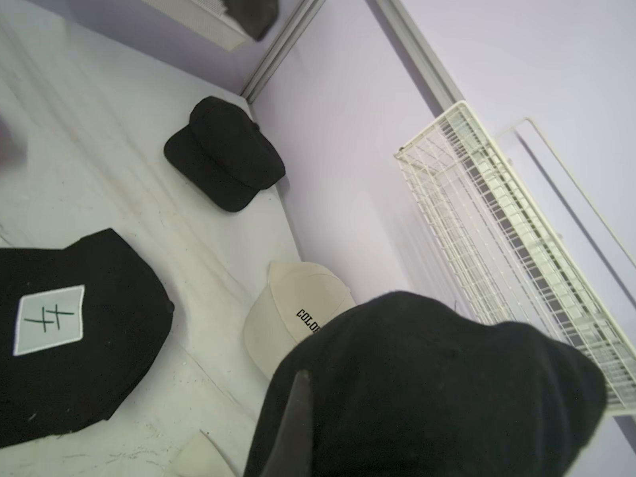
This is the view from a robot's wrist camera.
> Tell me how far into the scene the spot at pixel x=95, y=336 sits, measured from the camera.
0.248 m
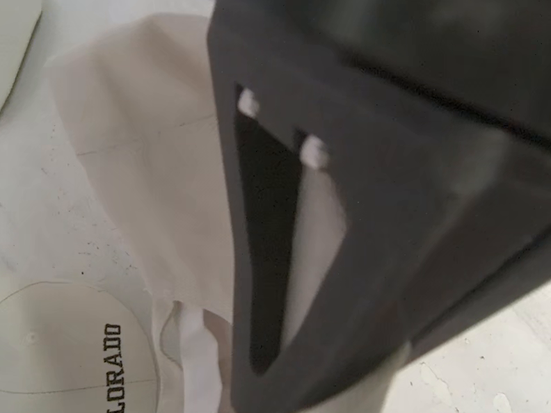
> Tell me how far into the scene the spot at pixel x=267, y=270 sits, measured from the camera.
0.098 m
